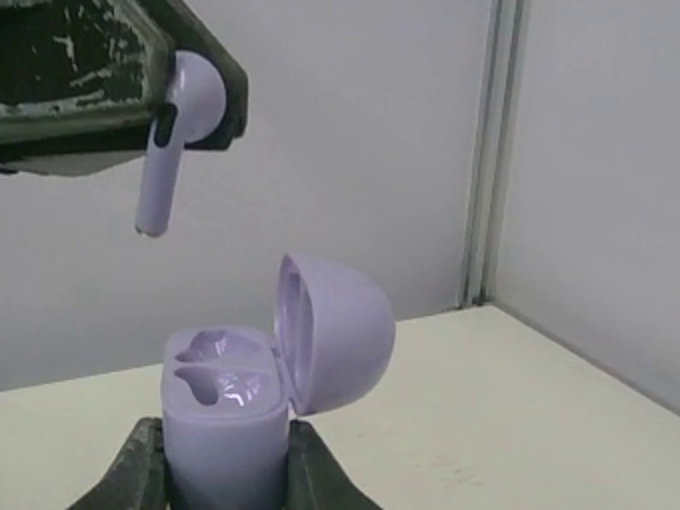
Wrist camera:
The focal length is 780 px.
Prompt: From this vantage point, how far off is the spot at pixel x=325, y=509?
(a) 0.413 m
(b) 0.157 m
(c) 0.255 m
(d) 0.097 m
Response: d

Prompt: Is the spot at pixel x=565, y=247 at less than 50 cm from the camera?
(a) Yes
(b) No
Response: b

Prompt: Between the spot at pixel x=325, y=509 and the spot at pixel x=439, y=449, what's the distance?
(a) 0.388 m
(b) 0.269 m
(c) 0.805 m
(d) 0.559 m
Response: d

